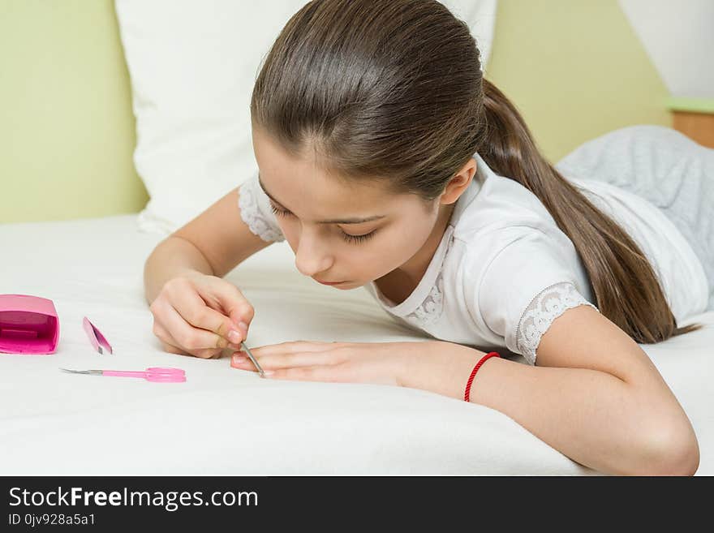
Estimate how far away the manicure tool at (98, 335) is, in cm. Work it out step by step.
Edge pixels: (83, 318), (110, 354)
Physical span parallel to the image plane ≈ 5.2 cm
Span in pixels = √((110 − 83)² + (354 − 318)²) = 45 px
Focal length ≈ 890 px
Depth = focal length × physical span / span in pixels = 890 × 5.2 / 45 = 102.8 cm
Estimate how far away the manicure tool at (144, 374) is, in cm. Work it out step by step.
Edge pixels: (63, 371), (185, 372)
Physical span parallel to the image plane ≈ 12.2 cm
Span in pixels = √((185 − 63)² + (372 − 371)²) = 122 px
Depth = focal length × physical span / span in pixels = 890 × 12.2 / 122 = 89.0 cm
